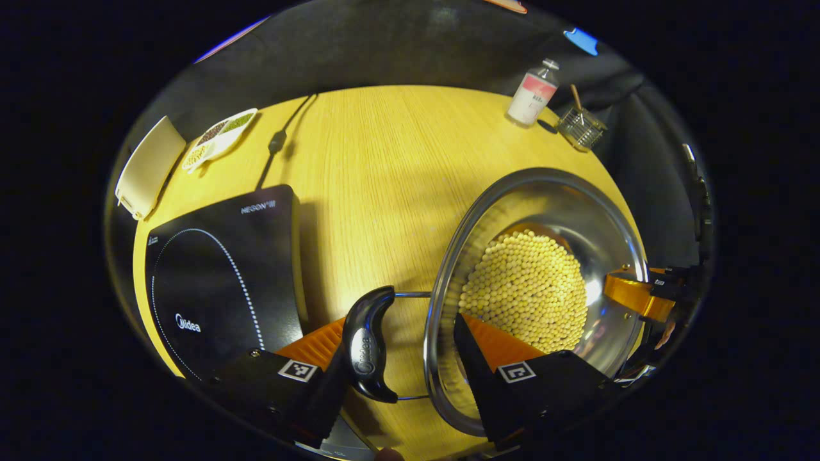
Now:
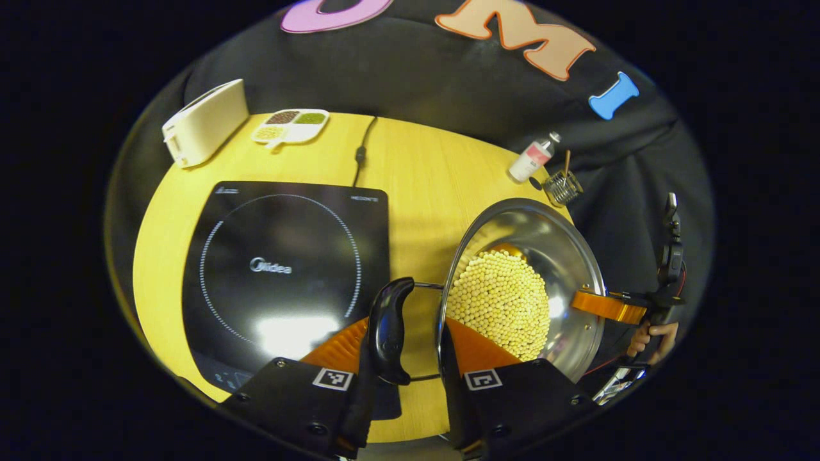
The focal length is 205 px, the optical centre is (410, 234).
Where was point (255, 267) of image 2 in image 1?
[180, 325]
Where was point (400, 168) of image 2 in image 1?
[341, 141]
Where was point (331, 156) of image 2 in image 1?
[256, 156]
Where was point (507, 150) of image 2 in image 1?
[497, 94]
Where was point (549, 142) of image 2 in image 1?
[547, 70]
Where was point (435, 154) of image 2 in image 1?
[395, 112]
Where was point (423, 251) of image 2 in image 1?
[385, 267]
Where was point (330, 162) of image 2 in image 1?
[253, 163]
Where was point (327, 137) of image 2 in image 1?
[254, 136]
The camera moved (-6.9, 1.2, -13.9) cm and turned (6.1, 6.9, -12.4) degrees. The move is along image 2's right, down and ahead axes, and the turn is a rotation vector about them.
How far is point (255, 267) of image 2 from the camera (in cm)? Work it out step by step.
Same point in image 1: (180, 325)
Lens distortion: too large to triangulate
Estimated depth ≈ 16.6 cm
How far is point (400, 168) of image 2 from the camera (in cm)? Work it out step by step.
Same point in image 1: (341, 141)
Lens distortion: too large to triangulate
Estimated depth ≈ 37.5 cm
